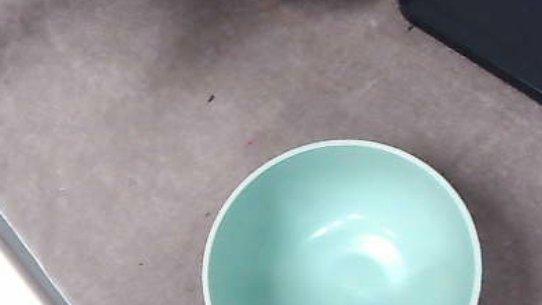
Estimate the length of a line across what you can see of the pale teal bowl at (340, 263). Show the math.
True size: about 12.2 cm
Edge pixels: (203, 273), (480, 273)
Size in pixels = 480 - 203 = 277 px
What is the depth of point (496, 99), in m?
0.320
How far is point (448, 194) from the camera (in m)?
0.268
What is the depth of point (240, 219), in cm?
31.2
